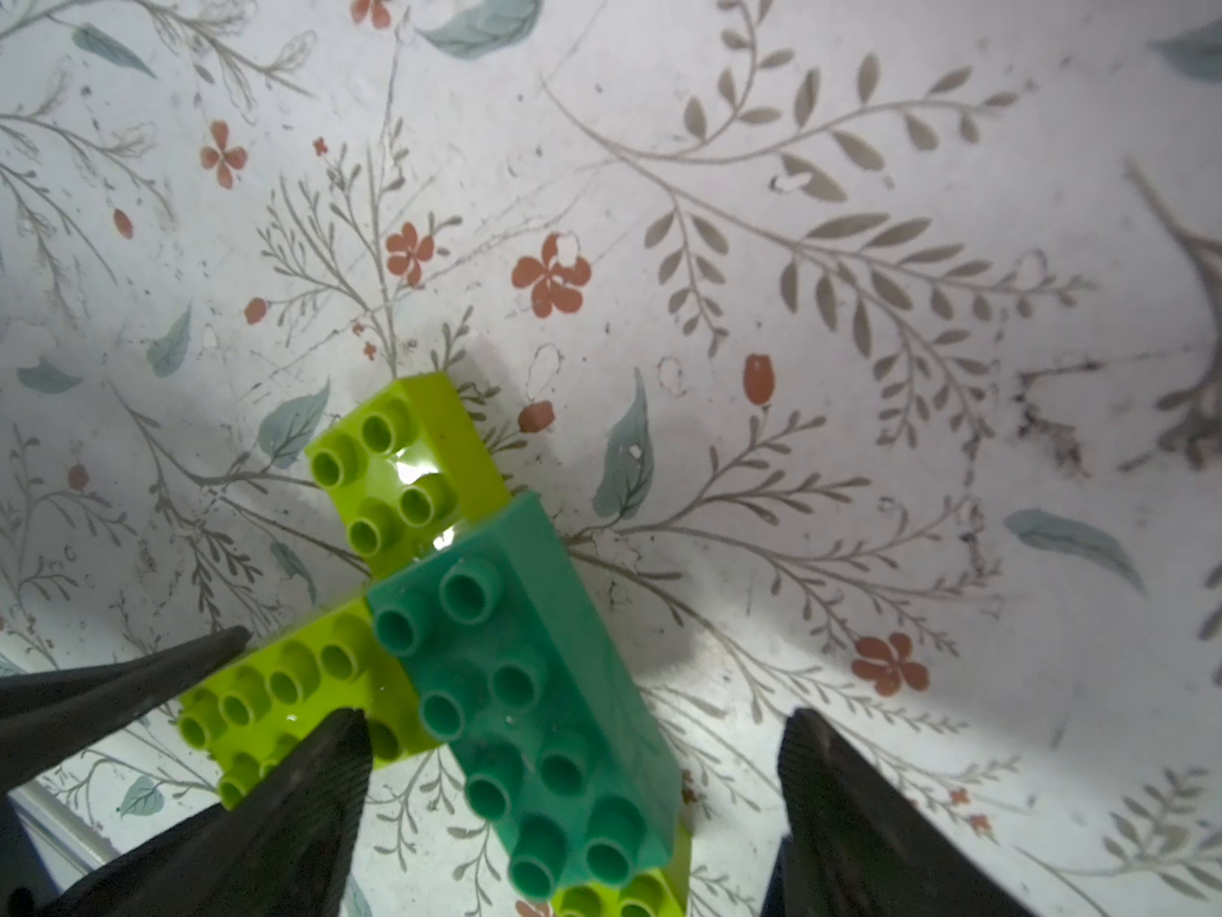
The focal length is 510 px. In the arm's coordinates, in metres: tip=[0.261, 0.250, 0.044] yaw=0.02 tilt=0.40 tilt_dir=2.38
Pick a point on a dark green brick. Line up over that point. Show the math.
Dark green brick: at (531, 698)
Where the gripper would land: (579, 741)
Offset right in the image ≈ -0.005 m
Offset up in the image ≈ 0.014 m
Image right, in the arm's axes = (cos(yaw), sin(yaw)) = (cos(0.02), sin(0.02)) = (1.000, 0.020)
Image up, in the arm's axes = (-sin(yaw), cos(yaw)) = (-0.020, 1.000)
Move = offset right × image right + offset up × image up = -0.005 × (1.000, 0.020) + 0.014 × (-0.020, 1.000) = (-0.005, 0.014) m
Goal = tip + move = (0.261, 0.250) + (-0.005, 0.014) = (0.256, 0.264) m
Distance to move = √((-0.005)² + 0.014²) = 0.015 m
Already lined up (within 0.02 m)? 0.015 < 0.02, so yes
